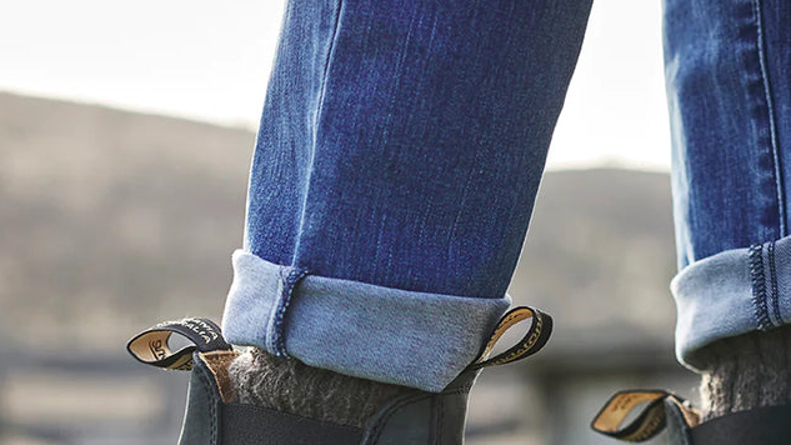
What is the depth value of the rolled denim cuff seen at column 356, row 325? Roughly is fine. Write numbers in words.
seventy-four centimetres
